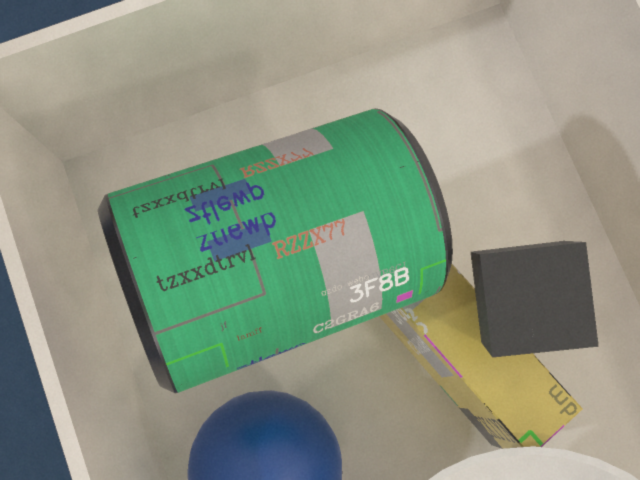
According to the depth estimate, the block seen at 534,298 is 278 mm from the camera.
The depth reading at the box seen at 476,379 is 314 mm.
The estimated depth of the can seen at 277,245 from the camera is 249 mm.
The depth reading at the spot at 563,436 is 382 mm.
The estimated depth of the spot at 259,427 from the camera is 316 mm.
